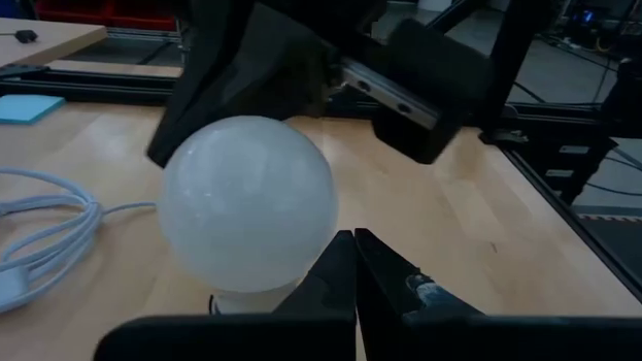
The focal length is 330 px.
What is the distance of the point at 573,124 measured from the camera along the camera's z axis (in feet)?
1.668

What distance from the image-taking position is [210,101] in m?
0.136

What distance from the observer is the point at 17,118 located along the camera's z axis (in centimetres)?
41.5

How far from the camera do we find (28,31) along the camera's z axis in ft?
2.265

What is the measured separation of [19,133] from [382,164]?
1.429 ft

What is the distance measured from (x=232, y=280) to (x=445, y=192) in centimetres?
29.9

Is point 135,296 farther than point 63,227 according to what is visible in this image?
No

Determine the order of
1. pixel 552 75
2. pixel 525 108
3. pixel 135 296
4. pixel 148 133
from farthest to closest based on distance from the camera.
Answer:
1. pixel 552 75
2. pixel 525 108
3. pixel 148 133
4. pixel 135 296

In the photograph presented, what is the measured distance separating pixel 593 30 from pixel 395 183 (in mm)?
5213

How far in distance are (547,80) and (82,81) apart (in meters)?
3.950

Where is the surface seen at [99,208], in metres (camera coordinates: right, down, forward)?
(-0.187, 0.024, 0.280)

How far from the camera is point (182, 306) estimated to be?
228 millimetres

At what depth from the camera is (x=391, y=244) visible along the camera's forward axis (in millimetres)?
293

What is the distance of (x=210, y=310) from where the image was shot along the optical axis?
22.5 cm

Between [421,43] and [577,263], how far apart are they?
0.287 metres

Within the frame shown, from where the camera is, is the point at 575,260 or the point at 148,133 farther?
the point at 148,133

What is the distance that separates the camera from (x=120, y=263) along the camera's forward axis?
25.4cm

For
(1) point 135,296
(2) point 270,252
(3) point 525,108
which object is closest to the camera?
(2) point 270,252

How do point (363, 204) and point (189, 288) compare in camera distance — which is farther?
point (363, 204)

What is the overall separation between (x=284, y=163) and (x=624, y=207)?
221.5cm

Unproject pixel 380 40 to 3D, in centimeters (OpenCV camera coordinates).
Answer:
(2.3, -5.4, 13.0)

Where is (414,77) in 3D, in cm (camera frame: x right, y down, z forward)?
(3.4, -3.7, 11.9)

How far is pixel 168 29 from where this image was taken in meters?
2.903
